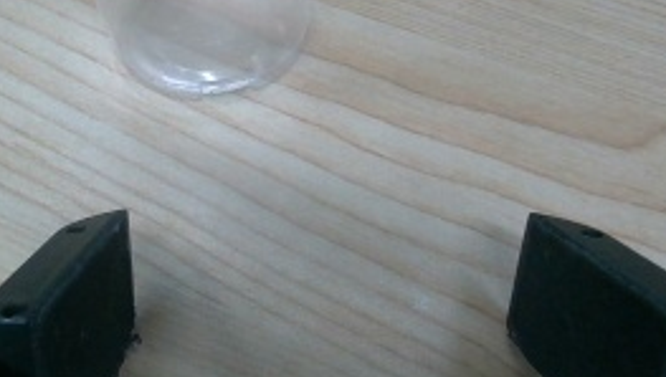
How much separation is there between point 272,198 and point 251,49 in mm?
35

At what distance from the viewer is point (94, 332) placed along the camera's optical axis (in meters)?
0.072

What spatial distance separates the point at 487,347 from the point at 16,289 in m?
0.083

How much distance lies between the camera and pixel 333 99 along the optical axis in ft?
0.439

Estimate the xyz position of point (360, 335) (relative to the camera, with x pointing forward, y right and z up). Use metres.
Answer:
(0.105, 0.005, -0.028)

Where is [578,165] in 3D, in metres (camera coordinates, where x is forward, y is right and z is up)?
(0.130, 0.054, 0.005)

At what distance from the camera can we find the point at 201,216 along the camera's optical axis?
11.4 cm

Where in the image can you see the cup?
(206,8)

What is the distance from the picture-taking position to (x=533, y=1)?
158 millimetres

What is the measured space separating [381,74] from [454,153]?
27 mm

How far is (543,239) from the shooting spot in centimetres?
8.9

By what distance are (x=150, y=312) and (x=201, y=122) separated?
47mm

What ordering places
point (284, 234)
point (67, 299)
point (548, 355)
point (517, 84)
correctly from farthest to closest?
point (517, 84), point (284, 234), point (548, 355), point (67, 299)

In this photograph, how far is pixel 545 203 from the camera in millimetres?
125

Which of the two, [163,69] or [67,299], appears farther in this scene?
[163,69]

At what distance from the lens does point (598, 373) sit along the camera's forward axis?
7.6 cm

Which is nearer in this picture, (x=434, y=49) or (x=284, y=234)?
(x=284, y=234)

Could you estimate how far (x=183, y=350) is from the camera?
99 mm
